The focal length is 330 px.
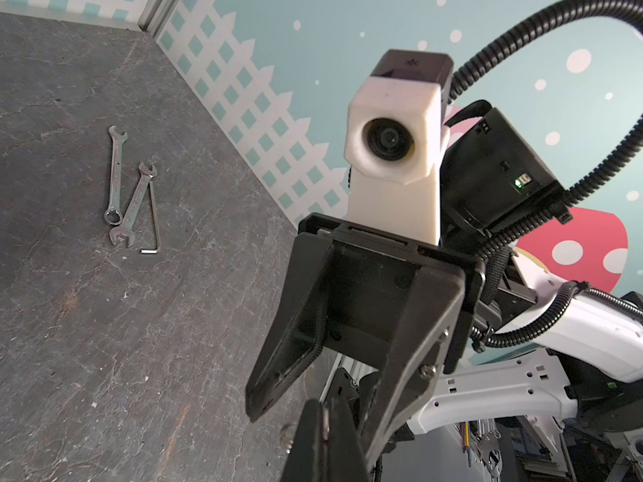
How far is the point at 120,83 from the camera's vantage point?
1.799ft

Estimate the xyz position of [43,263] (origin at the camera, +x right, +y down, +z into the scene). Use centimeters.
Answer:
(-29.6, 2.2, 35.3)

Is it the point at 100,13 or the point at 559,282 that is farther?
the point at 100,13

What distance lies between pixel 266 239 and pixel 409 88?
0.543m

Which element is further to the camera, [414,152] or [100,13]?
[100,13]

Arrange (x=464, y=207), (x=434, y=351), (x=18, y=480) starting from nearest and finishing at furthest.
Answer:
(x=434, y=351) < (x=464, y=207) < (x=18, y=480)

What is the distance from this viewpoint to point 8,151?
0.377 meters

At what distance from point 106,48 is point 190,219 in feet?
1.066

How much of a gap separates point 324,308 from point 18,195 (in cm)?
39.2

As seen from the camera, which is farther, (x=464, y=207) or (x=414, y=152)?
(x=464, y=207)

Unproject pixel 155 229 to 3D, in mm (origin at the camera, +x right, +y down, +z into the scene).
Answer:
(-235, -17, 468)

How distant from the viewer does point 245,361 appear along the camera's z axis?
0.479m

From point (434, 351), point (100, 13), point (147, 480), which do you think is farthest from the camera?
point (100, 13)

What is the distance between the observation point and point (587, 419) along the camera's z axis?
1.191ft

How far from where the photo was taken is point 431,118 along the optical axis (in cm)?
11.6

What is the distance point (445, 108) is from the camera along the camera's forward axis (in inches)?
4.76

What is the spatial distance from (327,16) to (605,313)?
1.923 feet

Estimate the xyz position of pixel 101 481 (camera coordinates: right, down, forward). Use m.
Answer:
(-0.202, 0.206, 0.310)

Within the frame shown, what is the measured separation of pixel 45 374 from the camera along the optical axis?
31.4 centimetres

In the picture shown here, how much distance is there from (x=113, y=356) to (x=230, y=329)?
0.505 ft

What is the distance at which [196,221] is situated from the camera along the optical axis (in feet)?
1.749

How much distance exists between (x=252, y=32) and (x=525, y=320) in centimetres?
65.9

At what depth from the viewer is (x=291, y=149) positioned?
0.714m
